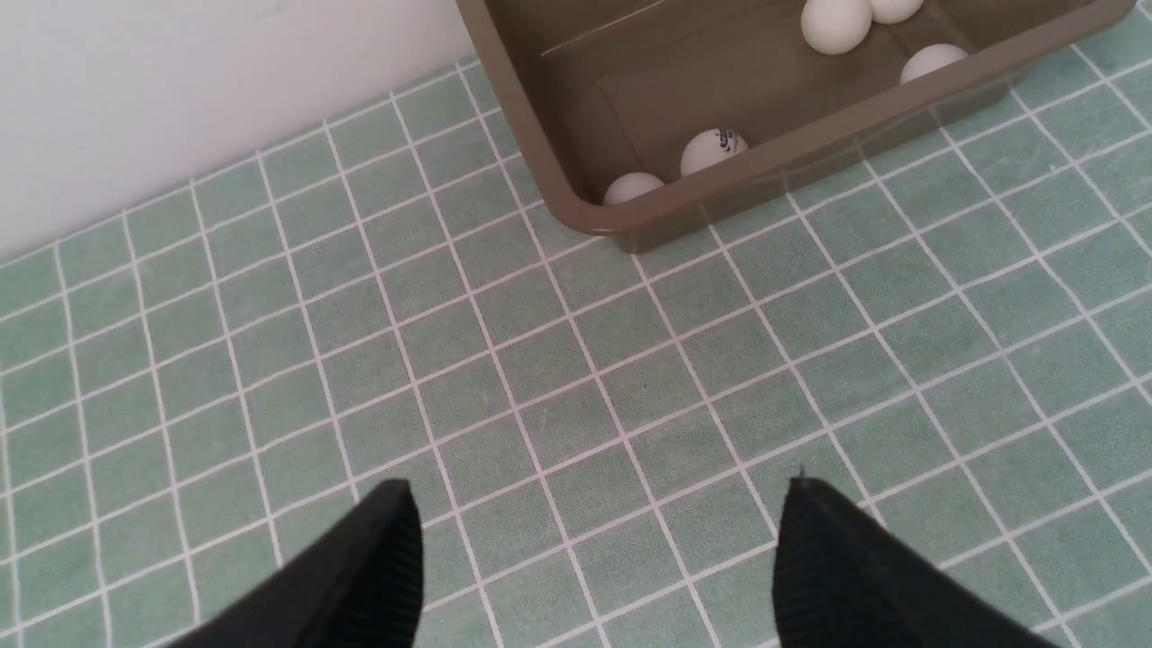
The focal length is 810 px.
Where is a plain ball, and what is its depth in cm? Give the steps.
Pixel: (838, 39)
Opposite edges: (801, 27), (869, 27)
Size in pixels = 869 - 801 = 68 px
Physical size: about 3.9 cm
Distance from the camera = focal length * physical size / size in pixels = 810 * 3.9 / 68 = 46.5 cm
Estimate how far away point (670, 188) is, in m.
0.38
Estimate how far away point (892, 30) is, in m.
0.50
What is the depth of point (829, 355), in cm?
42.6
